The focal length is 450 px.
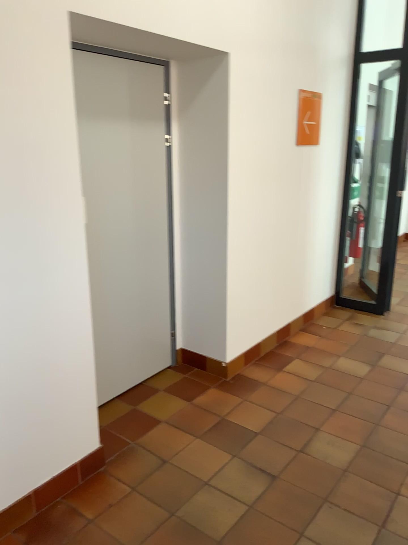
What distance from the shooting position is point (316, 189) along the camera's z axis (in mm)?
4070

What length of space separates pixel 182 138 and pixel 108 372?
1.58 metres

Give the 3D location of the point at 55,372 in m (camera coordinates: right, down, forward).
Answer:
(-0.66, 0.47, 2.02)

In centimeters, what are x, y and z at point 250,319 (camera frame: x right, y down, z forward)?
(36, 40, 341)

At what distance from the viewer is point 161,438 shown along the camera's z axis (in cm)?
251

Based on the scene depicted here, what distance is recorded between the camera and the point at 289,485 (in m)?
2.16

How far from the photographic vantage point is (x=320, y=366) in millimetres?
3340

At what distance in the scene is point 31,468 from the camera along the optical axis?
2010mm

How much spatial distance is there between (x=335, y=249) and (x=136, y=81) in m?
2.73

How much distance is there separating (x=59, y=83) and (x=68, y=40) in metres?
0.17

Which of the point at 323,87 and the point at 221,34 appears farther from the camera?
the point at 323,87

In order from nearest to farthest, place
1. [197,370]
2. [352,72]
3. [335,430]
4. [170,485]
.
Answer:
[170,485], [335,430], [197,370], [352,72]

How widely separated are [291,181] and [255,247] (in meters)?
0.71

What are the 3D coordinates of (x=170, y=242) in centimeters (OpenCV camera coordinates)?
(-24, -17, 321)

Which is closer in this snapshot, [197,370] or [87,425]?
[87,425]

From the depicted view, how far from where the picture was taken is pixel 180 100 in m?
2.87

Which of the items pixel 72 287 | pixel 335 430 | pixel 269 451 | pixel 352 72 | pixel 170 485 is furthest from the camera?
pixel 352 72

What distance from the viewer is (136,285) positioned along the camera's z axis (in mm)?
2982

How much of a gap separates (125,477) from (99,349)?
2.70ft

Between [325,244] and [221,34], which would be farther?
[325,244]

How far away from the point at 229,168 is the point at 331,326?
1.96m

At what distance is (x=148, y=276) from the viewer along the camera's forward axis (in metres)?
3.07

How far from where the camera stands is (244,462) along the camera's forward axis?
2324 millimetres
